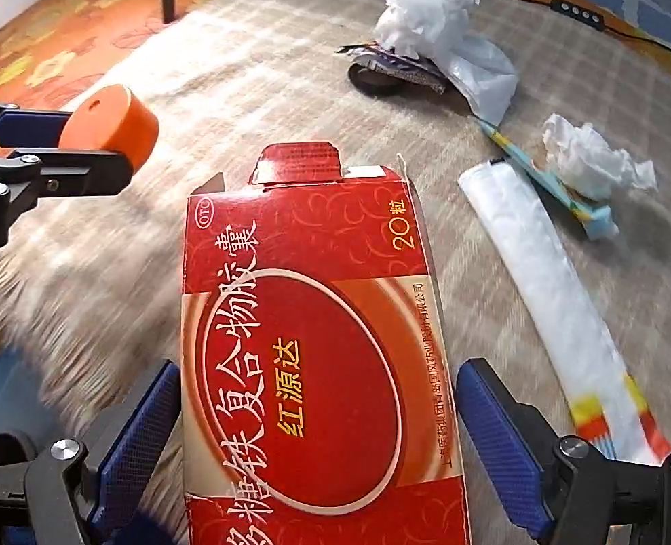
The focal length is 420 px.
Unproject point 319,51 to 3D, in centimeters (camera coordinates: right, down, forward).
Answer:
(-1.1, -17.1, 29.2)

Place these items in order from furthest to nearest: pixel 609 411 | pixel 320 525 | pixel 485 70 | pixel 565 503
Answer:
pixel 485 70, pixel 609 411, pixel 320 525, pixel 565 503

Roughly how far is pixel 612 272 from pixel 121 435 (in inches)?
9.43

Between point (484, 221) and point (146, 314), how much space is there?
0.600ft

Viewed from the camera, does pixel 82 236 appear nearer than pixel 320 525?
No

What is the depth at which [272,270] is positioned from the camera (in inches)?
4.83

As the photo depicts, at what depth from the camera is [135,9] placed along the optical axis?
387 millimetres

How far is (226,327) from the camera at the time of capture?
0.12 m

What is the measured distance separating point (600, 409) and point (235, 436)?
0.517 feet

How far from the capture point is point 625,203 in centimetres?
22.1

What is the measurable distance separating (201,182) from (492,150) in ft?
0.59

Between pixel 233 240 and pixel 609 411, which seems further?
pixel 609 411

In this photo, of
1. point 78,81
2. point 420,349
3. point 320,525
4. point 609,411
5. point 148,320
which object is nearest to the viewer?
point 320,525

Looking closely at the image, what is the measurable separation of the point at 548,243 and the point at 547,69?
0.19 meters

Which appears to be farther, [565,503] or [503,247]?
[503,247]

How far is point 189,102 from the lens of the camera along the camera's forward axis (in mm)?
270

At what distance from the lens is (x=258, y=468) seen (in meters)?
0.10

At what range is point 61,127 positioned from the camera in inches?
6.35

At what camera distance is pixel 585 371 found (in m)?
0.16

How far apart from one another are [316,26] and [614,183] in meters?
0.27

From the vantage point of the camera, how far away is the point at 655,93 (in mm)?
279

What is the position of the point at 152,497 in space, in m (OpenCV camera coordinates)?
(-0.082, 0.104, 0.158)

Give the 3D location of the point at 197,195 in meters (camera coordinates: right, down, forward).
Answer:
(-0.046, -0.026, 0.134)
